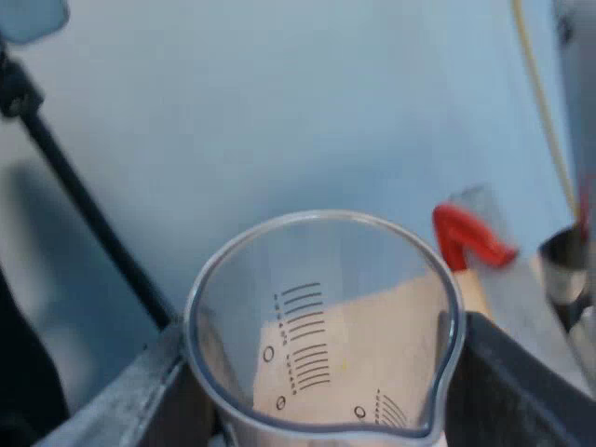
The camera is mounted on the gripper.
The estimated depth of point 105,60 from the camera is 1.061 meters.
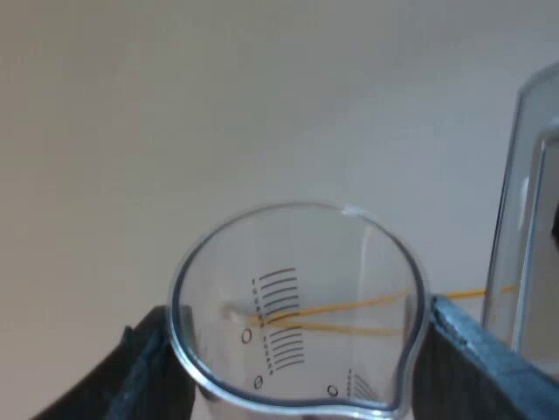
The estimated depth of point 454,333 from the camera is 0.096 meters.
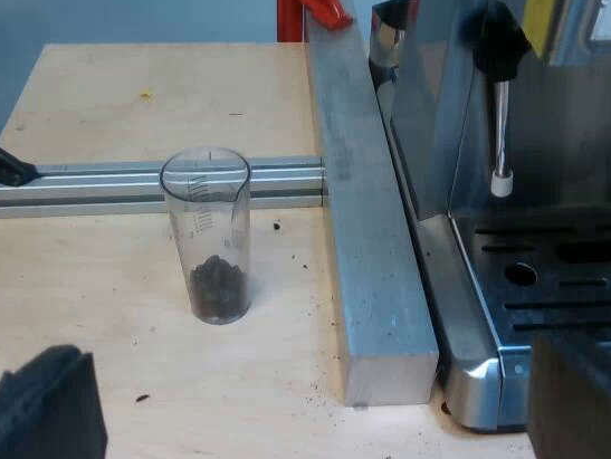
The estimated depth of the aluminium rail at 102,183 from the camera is 0.509 meters.
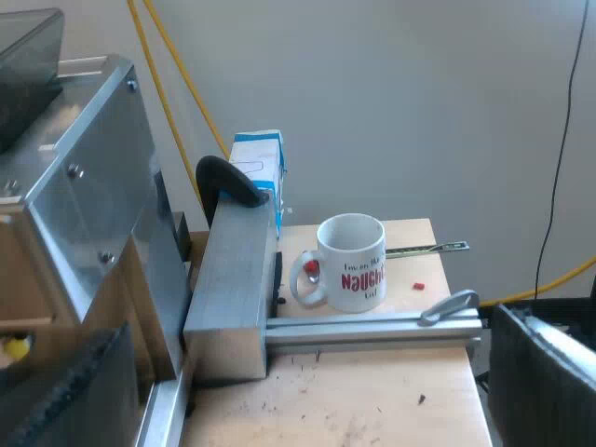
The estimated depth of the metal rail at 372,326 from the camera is 0.626 meters.
